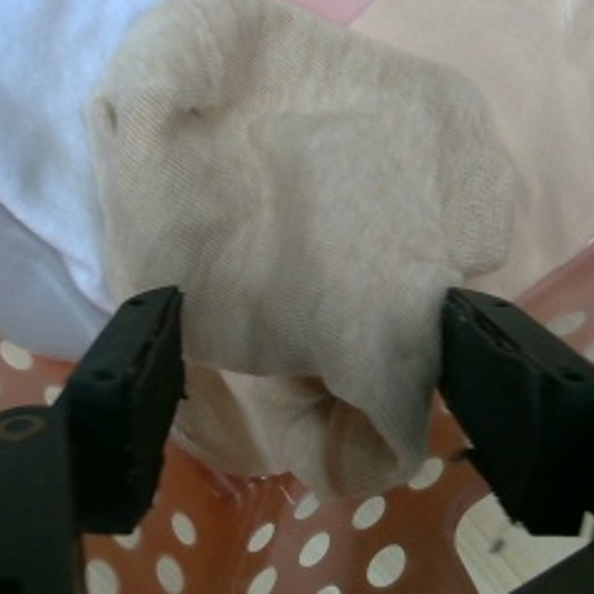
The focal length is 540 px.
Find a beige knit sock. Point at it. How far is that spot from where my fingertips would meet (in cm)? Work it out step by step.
Where the fingertips would meet: pixel (309, 325), depth ≈ 11.2 cm
Beige knit sock: pixel (308, 188), depth ≈ 9.6 cm
Forward = object depth - fingertip depth = 9.6 - 11.2 = -1.6 cm
Right of the fingertips ≈ -0.1 cm
Down from the fingertips ≈ -2.5 cm
Total distance = √(forward² + right² + down²) = √((-1.6)² + (-0.1)² + (-2.5)²) = 3.0 cm
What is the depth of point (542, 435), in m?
0.068
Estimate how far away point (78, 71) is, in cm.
11.2
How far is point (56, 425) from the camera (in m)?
0.066
